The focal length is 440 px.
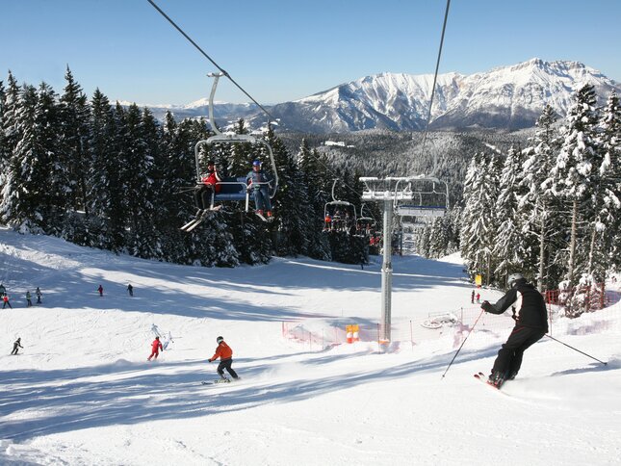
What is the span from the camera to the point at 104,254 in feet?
137

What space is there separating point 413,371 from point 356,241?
57.9m

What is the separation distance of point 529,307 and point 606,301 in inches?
791

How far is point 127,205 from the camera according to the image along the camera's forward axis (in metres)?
44.6

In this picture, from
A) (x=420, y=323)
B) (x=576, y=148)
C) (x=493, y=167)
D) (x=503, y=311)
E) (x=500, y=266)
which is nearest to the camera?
(x=503, y=311)

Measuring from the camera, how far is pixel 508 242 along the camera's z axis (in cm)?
3716

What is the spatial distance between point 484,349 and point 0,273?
121ft

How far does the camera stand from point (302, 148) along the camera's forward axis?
61.0 meters

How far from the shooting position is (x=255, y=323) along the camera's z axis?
2886 cm

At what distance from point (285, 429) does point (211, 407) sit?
3.22m

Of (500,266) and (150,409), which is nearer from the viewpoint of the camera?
(150,409)

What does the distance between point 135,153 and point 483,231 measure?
36620 mm

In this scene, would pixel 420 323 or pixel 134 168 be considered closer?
pixel 420 323

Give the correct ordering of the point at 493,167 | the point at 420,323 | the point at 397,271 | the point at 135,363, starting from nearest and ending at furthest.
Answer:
the point at 135,363
the point at 420,323
the point at 493,167
the point at 397,271

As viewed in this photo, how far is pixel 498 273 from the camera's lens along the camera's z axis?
140 ft

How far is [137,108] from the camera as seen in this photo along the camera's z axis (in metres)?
45.8

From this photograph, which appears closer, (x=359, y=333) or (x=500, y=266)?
(x=359, y=333)

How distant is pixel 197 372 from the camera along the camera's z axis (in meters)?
16.1

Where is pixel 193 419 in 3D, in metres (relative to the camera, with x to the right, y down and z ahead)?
(-2.23, 3.53, 8.42)

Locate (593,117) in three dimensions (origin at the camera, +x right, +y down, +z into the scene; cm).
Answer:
(1498, -609, 2352)

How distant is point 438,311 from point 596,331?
70.4ft

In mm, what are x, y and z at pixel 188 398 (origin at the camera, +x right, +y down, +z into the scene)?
(-3034, 4097, 11023)

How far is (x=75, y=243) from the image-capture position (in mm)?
43719
